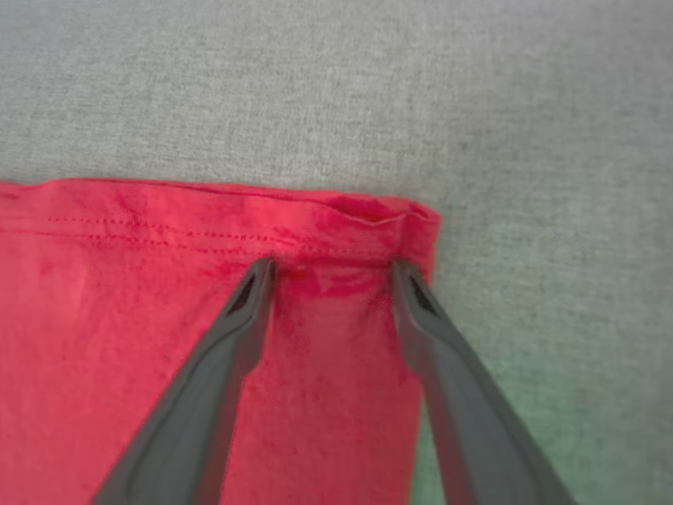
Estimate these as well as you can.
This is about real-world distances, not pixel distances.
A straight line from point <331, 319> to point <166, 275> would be 5.5 cm long.
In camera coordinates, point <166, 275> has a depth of 10.8 cm.
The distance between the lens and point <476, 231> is 9.9 cm.
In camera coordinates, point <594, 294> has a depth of 9.4 cm.
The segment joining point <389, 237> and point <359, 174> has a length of 2.2 cm.
